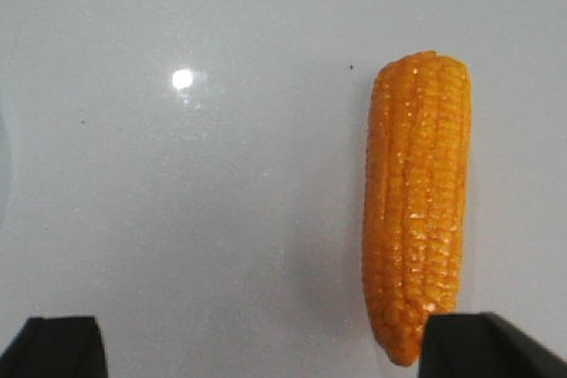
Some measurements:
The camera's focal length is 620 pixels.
Operator: Looking at the corn, how wide is it in m?
Robot: around 0.039m
Operator: Estimate the physical length of the corn from the picture. (in m)
Robot: around 0.134m
